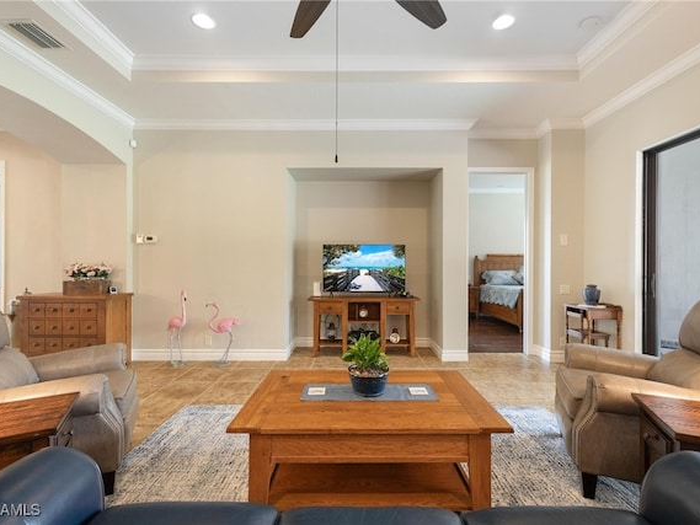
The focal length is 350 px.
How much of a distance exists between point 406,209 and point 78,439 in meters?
4.12

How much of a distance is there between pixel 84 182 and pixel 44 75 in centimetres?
134

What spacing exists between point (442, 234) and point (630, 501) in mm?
2932

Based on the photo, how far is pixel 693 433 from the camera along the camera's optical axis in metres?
1.25

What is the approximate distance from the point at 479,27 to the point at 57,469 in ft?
11.5

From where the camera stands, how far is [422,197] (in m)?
4.88

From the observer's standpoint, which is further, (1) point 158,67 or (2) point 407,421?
(1) point 158,67

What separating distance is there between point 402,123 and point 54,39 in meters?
3.21

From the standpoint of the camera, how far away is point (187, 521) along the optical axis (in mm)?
962

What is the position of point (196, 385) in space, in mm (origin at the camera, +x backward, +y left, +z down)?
(-3414, 1489, 1190)

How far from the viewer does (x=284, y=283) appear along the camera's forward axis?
4.26 meters

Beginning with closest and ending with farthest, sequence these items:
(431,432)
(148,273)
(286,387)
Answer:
(431,432) < (286,387) < (148,273)

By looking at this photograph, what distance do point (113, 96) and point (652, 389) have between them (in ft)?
15.8

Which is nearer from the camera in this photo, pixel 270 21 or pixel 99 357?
pixel 99 357

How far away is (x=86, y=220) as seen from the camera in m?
4.10

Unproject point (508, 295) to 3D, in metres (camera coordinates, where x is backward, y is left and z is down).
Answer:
(-6.14, -2.76, 0.58)

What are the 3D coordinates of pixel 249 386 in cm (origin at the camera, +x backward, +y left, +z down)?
(-340, 97, 120)

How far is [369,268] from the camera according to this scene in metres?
4.51

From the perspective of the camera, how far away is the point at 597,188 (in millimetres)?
4020

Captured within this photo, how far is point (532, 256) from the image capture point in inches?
178

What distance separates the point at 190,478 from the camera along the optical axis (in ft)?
6.20

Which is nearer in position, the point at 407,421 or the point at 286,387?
the point at 407,421

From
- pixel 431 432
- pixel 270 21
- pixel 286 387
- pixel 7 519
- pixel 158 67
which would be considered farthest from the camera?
pixel 158 67
